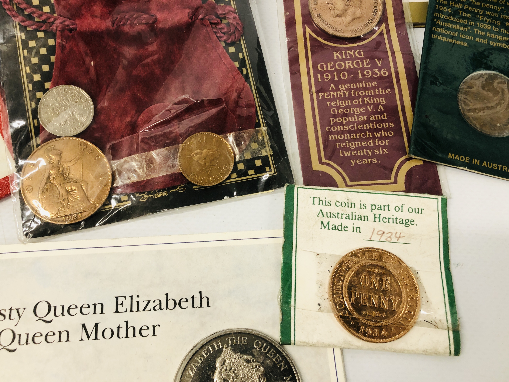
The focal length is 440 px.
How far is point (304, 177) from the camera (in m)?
0.154
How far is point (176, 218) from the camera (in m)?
0.150
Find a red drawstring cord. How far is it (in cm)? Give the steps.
Position in the image: (119, 20)
Edge pixels: (0, 0), (241, 27)
Apparent span = √((241 − 0)² + (27 − 0)²) = 243 px
True span ≈ 8.4 cm
Depth = focal length × true span / apparent span = 440 × 8.4 / 243 = 15.2 cm
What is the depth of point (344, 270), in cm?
14.6
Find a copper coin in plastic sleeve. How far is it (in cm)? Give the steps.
Position in the image: (373, 295)
Edge pixels: (346, 254), (402, 334)
Apparent span = √((402 − 346)² + (334 − 254)²) = 98 px
True span ≈ 3.2 cm
Depth = focal length × true span / apparent span = 440 × 3.2 / 98 = 14.4 cm
